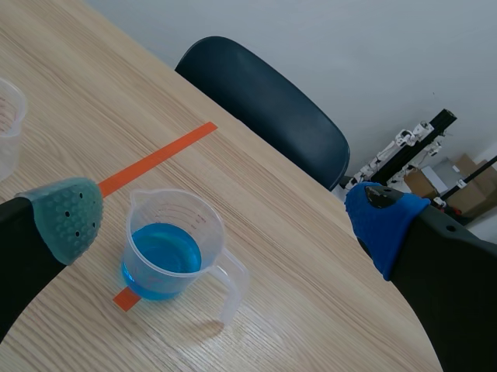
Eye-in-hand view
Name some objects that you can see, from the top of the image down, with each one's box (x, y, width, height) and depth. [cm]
dark blue chair: [176, 36, 173, 154], 65.8 cm
clear plastic measuring cup: [0, 78, 26, 103], 29.9 cm
orange tape strip: [99, 122, 118, 76], 37.8 cm
cardboard box: [447, 155, 50, 64], 197.2 cm
cardboard box: [404, 170, 33, 28], 199.3 cm
clear plastic measuring cup: [122, 189, 127, 135], 32.0 cm
orange tape strip: [113, 287, 28, 25], 30.0 cm

